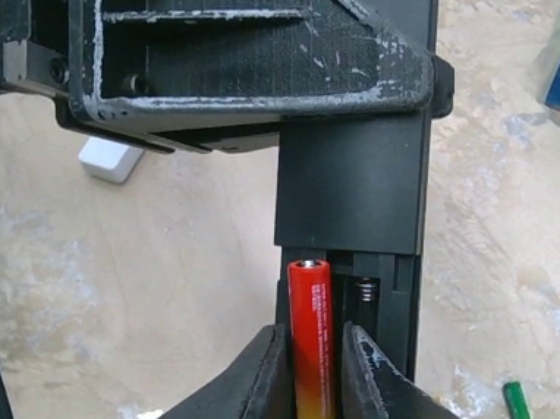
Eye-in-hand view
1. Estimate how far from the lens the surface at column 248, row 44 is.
The surface at column 248, row 44 is at a depth of 14.6 cm.
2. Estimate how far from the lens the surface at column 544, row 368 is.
The surface at column 544, row 368 is at a depth of 34.5 cm.
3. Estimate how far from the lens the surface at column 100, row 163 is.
The surface at column 100, row 163 is at a depth of 45.0 cm.
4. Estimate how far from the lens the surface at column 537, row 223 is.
The surface at column 537, row 223 is at a depth of 39.8 cm.
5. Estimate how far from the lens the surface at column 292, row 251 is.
The surface at column 292, row 251 is at a depth of 14.9 cm.
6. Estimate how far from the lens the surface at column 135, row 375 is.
The surface at column 135, row 375 is at a depth of 38.0 cm.
